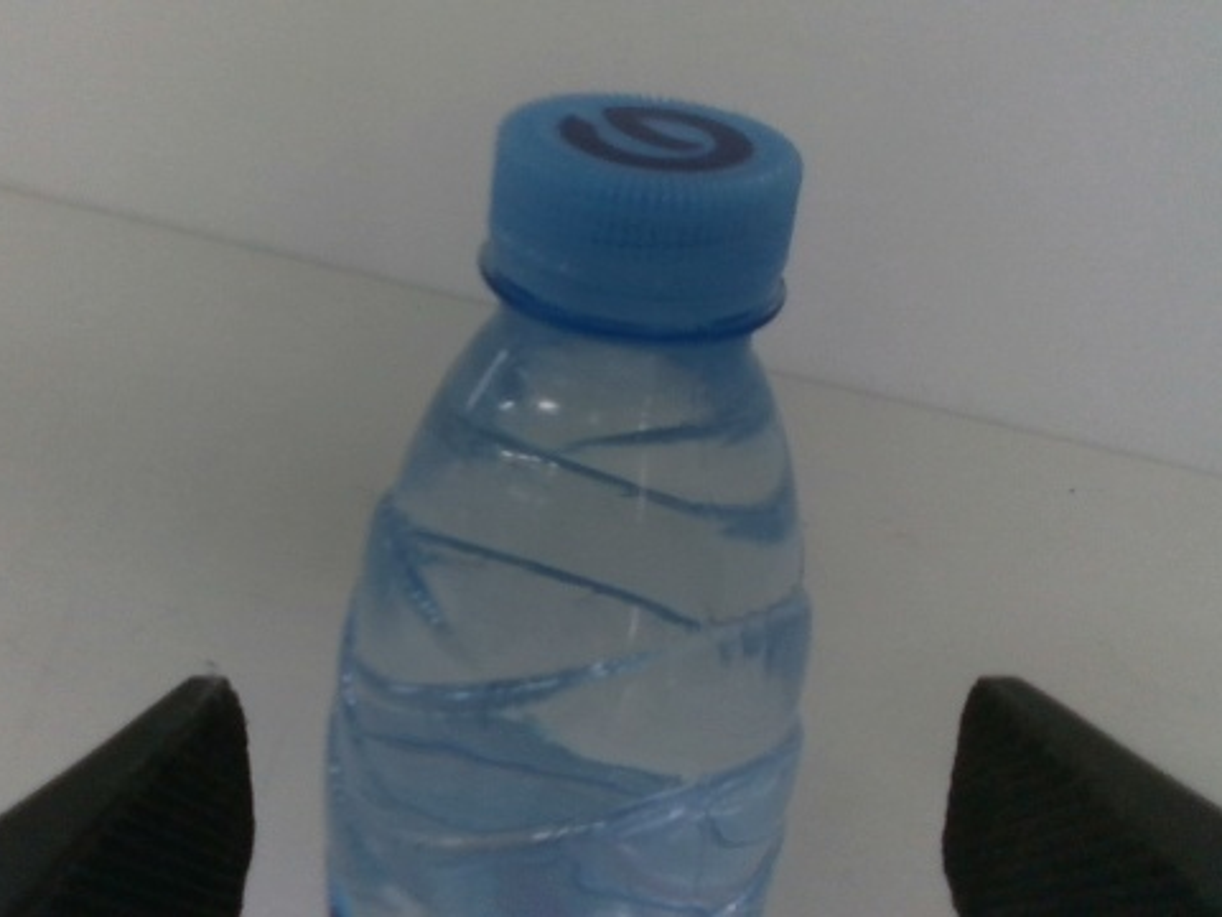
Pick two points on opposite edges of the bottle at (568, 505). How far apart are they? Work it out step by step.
Real size: about 12.6 cm
Edge pixels: (380, 505), (795, 505)
Size in pixels = 795 - 380 = 415 px
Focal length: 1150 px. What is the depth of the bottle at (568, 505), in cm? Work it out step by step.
Distance = focal length * real size / size in pixels = 1150 * 12.6 / 415 = 34.9 cm
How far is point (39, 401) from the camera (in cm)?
36.3
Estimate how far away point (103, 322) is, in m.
0.411
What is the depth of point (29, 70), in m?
0.455
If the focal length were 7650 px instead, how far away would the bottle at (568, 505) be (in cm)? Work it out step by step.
Distance = focal length * real size / size in pixels = 7650 * 12.6 / 415 = 232.3 cm
